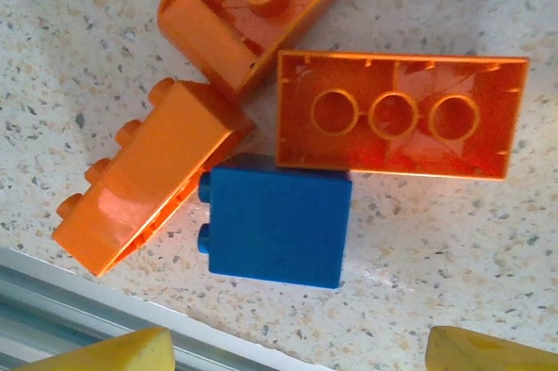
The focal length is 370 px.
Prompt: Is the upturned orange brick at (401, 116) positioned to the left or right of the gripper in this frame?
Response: Right

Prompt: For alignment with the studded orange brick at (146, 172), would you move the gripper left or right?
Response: Left

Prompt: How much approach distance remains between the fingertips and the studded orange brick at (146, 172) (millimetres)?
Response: About 28 millimetres

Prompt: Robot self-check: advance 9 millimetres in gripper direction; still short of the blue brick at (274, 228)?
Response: Yes

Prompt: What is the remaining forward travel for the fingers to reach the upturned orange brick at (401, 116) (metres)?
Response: About 0.035 metres

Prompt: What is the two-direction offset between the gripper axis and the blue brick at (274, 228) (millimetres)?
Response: 7 millimetres to the left, 23 millimetres up

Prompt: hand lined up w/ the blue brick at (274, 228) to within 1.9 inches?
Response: Yes

